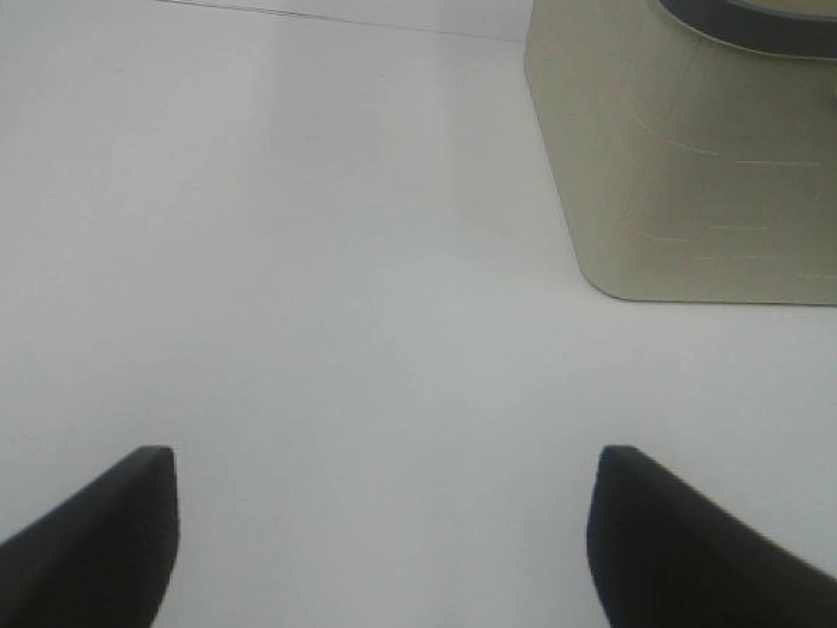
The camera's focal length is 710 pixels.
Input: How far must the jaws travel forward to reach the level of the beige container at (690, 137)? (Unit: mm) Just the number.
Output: 265
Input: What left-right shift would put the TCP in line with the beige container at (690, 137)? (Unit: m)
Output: 0.161 right
